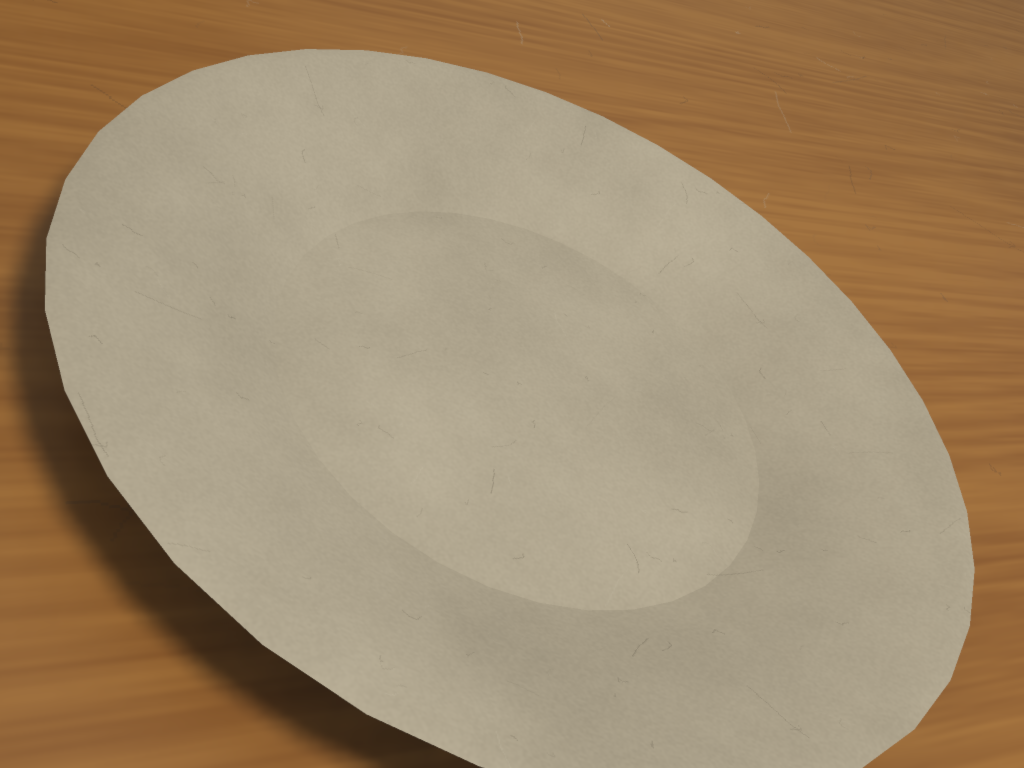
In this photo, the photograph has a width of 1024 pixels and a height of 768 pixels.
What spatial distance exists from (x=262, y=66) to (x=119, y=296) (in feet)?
0.259

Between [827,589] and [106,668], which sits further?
[827,589]

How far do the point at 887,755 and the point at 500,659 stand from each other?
0.081 meters

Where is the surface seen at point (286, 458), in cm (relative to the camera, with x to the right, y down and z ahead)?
(-3.6, 1.2, 17.7)

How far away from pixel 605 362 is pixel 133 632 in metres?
0.115

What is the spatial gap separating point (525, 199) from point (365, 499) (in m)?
0.103

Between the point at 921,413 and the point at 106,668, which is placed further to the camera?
the point at 921,413

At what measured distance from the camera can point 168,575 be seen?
16.3 cm

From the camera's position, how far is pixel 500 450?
0.203m

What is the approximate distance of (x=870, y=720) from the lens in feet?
0.573

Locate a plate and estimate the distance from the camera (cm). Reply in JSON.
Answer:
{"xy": [506, 420], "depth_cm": 20.9}

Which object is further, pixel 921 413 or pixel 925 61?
pixel 925 61

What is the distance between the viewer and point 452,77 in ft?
0.865

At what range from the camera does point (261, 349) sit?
0.194 m

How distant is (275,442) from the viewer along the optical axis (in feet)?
0.586

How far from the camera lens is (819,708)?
17.5 centimetres

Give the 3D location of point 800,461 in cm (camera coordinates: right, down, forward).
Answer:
(6.1, 1.6, 23.1)

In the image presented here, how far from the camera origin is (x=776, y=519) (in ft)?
0.717
